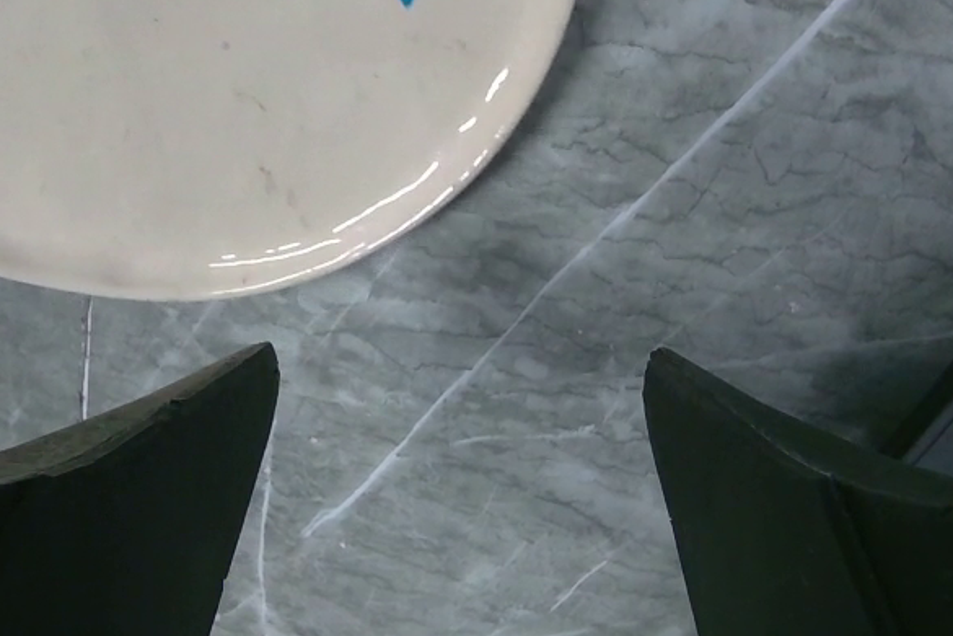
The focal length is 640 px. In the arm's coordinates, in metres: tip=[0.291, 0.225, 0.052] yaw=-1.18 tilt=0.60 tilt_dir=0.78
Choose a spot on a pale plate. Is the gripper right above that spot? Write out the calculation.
Pale plate: at (175, 126)
Going straight down, the gripper lands at: (497, 300)
Error right in the image ≈ -0.084 m
Error up in the image ≈ 0.051 m
Image right, in the arm's axes = (cos(yaw), sin(yaw)) = (cos(-1.18), sin(-1.18)) = (0.381, -0.925)
Image up, in the arm's axes = (-sin(yaw), cos(yaw)) = (0.925, 0.381)
Move = error right * image right + error up * image up = -0.084 * (0.381, -0.925) + 0.051 * (0.925, 0.381) = (0.015, 0.097) m
Target = tip + move = (0.291, 0.225) + (0.015, 0.097) = (0.306, 0.322) m
Distance to move = sqrt(0.015^2 + 0.097^2) = 0.098 m
Lined up (within 0.02 m)? 0.098 >= 0.02, so no
